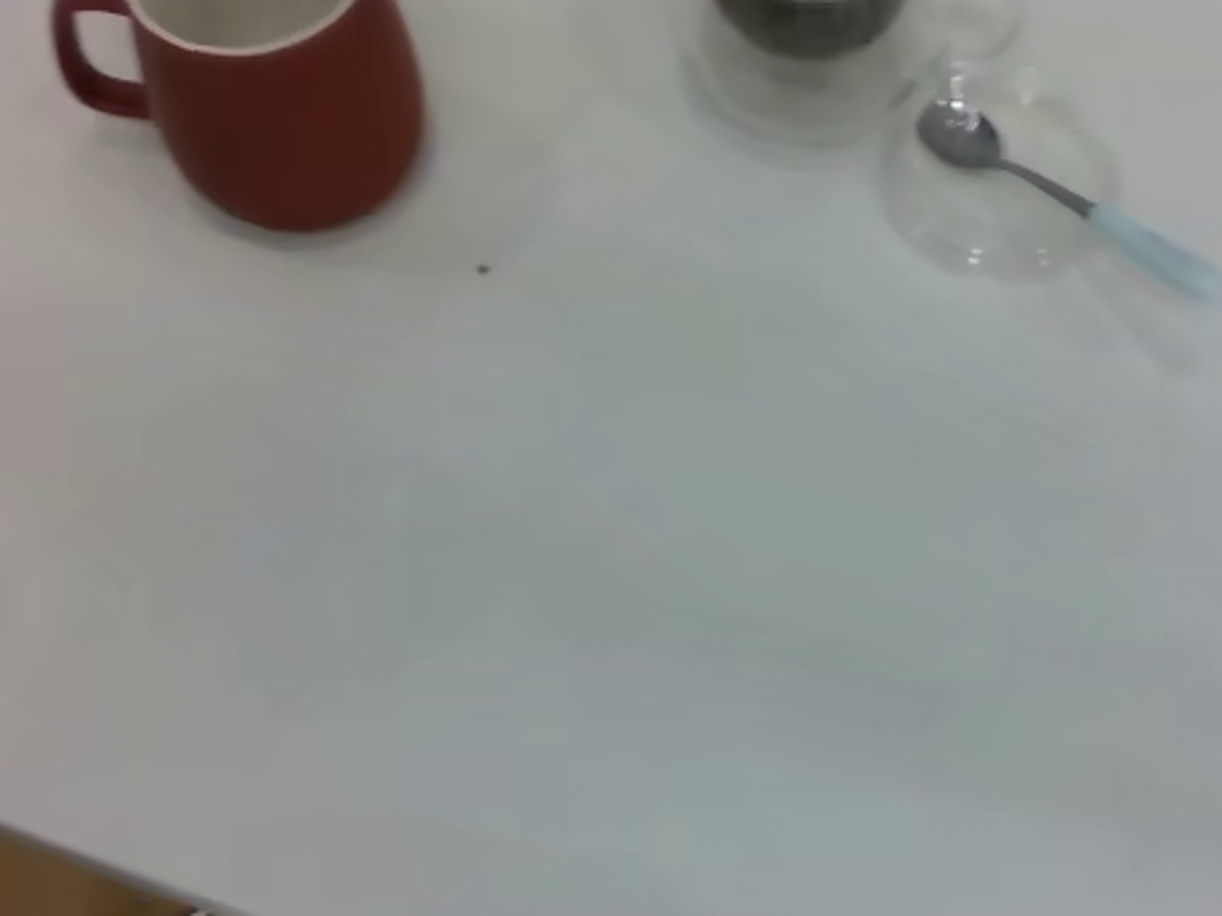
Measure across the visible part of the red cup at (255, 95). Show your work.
Actual size ≈ 11.9 cm
Edges: (75, 95), (419, 95)
Apparent size = 419 - 75 = 344 px
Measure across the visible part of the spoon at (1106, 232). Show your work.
Actual size ≈ 12.6 cm
Edges: (925, 112), (1210, 300)
Apparent size = √((1210 - 925)² + (300 - 112)²) = 341 px
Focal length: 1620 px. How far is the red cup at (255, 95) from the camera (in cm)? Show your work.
Distance = focal length × actual size / apparent size = 1620 × 11.9 / 344 = 56.0 cm
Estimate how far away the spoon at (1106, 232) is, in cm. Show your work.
Distance = focal length × actual size / apparent size = 1620 × 12.6 / 341 = 59.9 cm
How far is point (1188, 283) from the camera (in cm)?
57.6
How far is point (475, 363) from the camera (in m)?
0.556
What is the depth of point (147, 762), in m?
0.492
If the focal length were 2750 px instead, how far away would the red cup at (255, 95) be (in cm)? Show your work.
Distance = focal length × actual size / apparent size = 2750 × 11.9 / 344 = 95.1 cm
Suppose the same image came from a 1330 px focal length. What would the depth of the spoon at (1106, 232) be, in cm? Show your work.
Distance = focal length × actual size / apparent size = 1330 × 12.6 / 341 = 49.1 cm
